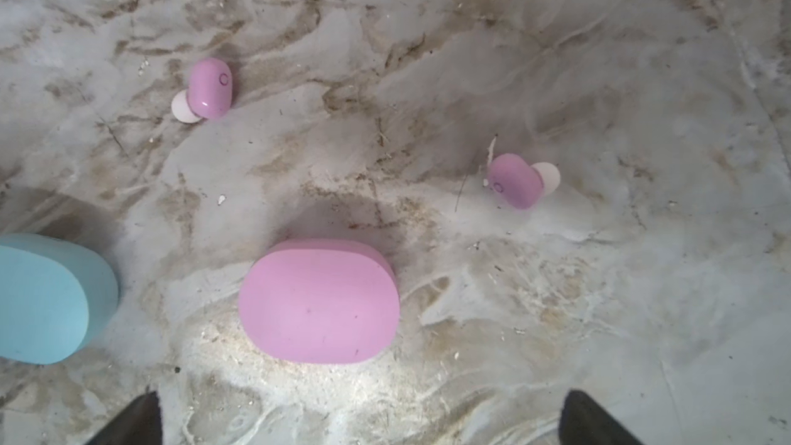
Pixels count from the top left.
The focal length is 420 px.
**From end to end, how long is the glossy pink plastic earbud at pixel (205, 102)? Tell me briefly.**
1.0 inches.

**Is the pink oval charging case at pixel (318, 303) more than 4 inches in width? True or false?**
False

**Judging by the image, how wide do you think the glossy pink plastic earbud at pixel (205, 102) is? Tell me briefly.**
Around 0.7 inches across.

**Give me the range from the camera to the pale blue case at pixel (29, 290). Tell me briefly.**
About 6.1 inches from the camera.

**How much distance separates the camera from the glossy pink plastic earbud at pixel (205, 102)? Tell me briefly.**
6.3 inches or so.

